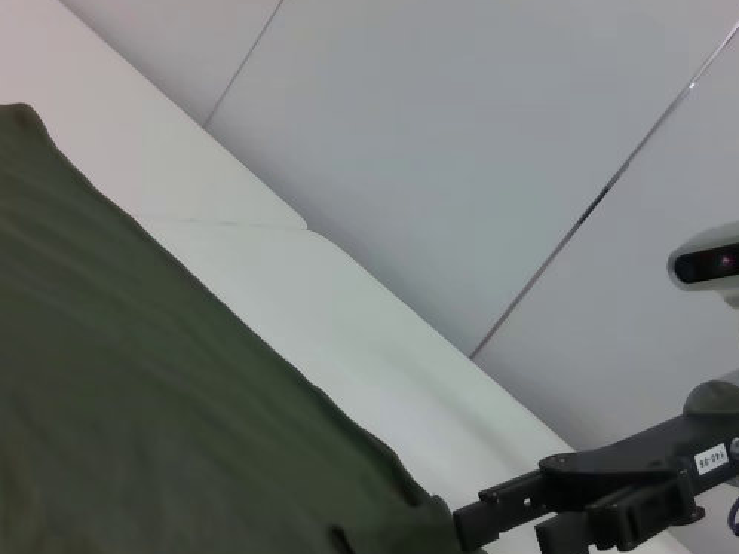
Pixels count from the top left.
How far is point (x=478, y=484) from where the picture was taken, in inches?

The depth is 24.0 in.

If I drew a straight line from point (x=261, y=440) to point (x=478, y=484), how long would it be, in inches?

About 7.8 in, straight-line.

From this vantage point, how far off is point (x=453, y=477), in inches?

Estimated at 23.4 in.

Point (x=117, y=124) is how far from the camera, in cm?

Around 78.6 cm.

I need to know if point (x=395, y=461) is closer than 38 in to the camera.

yes

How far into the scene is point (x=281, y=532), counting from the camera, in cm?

Maybe 41.1 cm.

